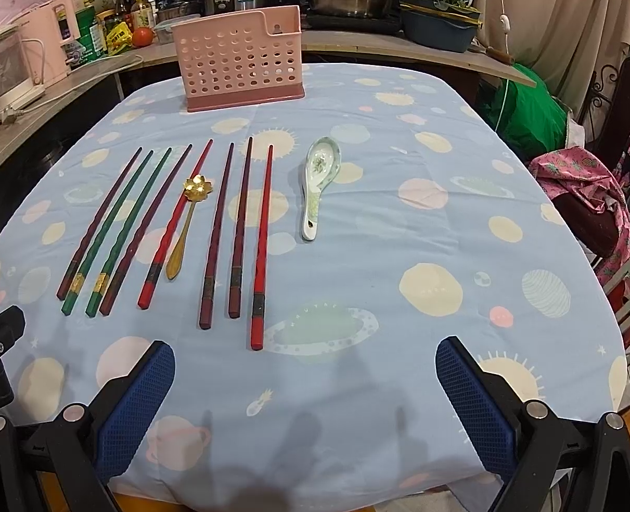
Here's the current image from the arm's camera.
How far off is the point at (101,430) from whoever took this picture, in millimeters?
59 millimeters.
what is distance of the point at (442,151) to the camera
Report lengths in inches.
13.6 inches.
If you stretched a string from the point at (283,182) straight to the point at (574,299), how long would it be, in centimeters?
29.1 centimeters.
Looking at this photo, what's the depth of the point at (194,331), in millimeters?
200 millimeters.
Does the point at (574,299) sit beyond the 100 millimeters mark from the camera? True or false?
True.
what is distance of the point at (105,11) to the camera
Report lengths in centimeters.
76.1 centimeters.
